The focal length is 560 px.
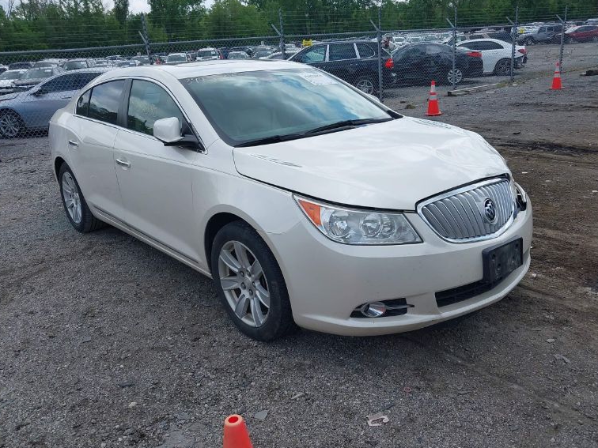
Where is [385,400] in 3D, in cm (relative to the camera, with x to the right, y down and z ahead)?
(45, 93, 295)

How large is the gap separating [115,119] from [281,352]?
2625 mm

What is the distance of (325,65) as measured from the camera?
16393mm

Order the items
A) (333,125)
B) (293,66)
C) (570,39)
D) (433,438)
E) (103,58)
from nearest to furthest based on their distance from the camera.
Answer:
(433,438)
(333,125)
(293,66)
(103,58)
(570,39)

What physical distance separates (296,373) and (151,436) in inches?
33.8

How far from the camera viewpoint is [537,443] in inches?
101

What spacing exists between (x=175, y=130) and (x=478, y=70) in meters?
18.6

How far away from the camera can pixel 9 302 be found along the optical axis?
4545 mm

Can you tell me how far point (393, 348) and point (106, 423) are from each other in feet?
5.47

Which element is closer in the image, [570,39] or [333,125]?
[333,125]

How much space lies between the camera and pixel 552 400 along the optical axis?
2.83 m

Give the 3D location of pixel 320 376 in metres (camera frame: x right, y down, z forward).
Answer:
(0.12, 0.87, 3.21)

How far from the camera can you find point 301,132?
3902 millimetres

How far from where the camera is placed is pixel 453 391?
297 centimetres

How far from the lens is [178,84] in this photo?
4149 millimetres

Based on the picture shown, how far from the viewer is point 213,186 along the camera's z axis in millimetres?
3561

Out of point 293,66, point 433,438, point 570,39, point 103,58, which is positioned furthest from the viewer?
point 570,39

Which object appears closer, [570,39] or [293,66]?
[293,66]

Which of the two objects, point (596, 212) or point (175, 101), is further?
point (596, 212)

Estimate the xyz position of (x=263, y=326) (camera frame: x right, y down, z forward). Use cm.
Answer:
(-21, 63, 344)

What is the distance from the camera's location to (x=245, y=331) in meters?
3.61

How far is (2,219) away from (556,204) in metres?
6.45

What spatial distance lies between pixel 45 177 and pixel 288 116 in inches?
260
